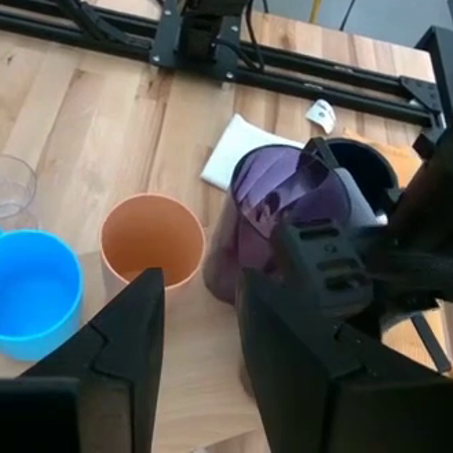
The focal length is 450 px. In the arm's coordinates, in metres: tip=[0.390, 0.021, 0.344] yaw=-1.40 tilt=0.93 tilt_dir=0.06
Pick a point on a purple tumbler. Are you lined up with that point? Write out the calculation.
Purple tumbler: at (285, 186)
Going straight down, the gripper lands at: (121, 433)
Error right in the picture ≈ 0.111 m
Error up in the picture ≈ 0.160 m
Picture right, in the arm's axes = (cos(yaw), sin(yaw)) = (cos(-1.40), sin(-1.40)) = (0.170, -0.985)
Picture up, in the arm's axes = (-sin(yaw), cos(yaw)) = (0.985, 0.170)
Move = error right × picture right + error up × picture up = 0.111 × (0.170, -0.985) + 0.160 × (0.985, 0.170) = (0.176, -0.082) m
New position = tip + move = (0.390, 0.021) + (0.176, -0.082) = (0.566, -0.061) m
Distance to move = √(0.176² + (-0.082)²) = 0.194 m
Lined up (within 0.02 m)? 0.194 ≥ 0.02, so no
